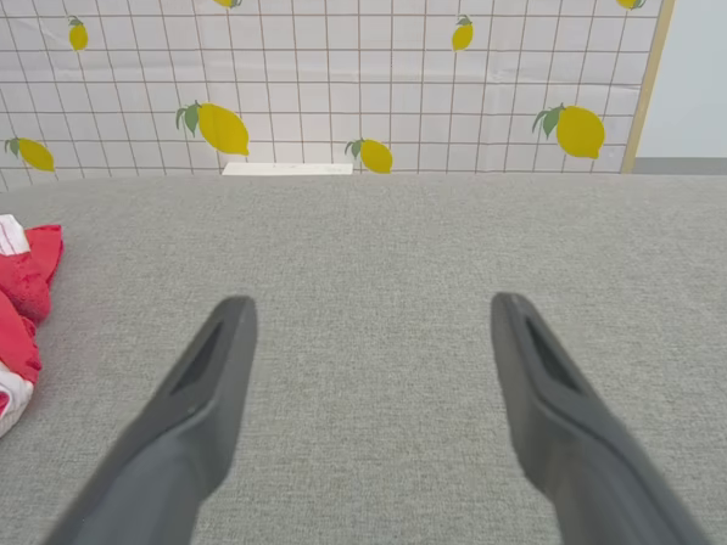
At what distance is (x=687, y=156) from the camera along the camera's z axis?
114.0 centimetres

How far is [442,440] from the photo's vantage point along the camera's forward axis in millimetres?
263

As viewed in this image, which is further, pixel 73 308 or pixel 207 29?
pixel 207 29

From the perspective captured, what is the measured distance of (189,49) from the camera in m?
0.904

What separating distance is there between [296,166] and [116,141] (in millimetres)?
311

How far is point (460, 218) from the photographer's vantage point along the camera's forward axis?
1.381 ft

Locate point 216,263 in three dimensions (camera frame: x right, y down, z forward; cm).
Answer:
(-9.4, -0.7, 37.5)

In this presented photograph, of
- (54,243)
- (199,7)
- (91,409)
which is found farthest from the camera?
(199,7)

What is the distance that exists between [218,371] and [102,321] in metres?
0.277

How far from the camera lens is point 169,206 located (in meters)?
0.449

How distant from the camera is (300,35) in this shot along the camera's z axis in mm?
890

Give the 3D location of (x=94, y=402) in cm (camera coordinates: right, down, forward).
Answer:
(-13.2, 6.3, 28.5)

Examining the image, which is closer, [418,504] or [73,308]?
[418,504]

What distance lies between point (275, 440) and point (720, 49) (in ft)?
3.613

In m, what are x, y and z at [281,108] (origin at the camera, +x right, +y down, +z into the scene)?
(-0.134, -0.269, 0.958)

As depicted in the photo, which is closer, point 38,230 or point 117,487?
point 117,487

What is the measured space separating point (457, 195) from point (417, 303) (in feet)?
0.499

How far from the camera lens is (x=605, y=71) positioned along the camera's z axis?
91.0 centimetres

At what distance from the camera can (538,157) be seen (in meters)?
0.993

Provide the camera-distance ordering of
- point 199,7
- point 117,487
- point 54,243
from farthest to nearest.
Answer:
point 199,7 → point 54,243 → point 117,487

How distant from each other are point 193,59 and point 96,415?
0.764m

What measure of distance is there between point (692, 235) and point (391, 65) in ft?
2.030

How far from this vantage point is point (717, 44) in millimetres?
1016
